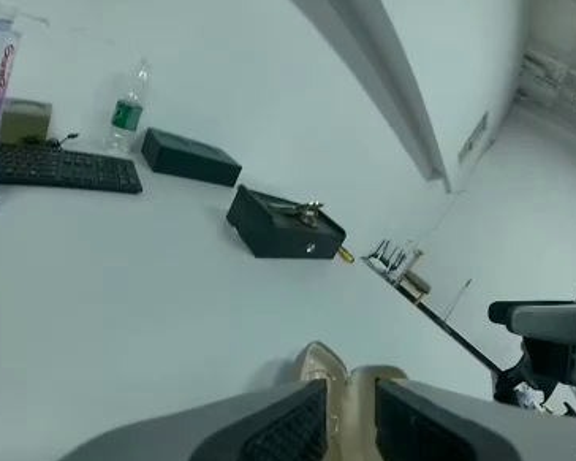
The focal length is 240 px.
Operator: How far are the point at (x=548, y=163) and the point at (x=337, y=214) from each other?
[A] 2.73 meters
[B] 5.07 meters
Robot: [A]
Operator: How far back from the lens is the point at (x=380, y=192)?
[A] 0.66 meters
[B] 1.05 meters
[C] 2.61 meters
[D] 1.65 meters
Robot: [D]
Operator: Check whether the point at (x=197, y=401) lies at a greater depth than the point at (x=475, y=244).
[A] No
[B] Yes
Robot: [A]
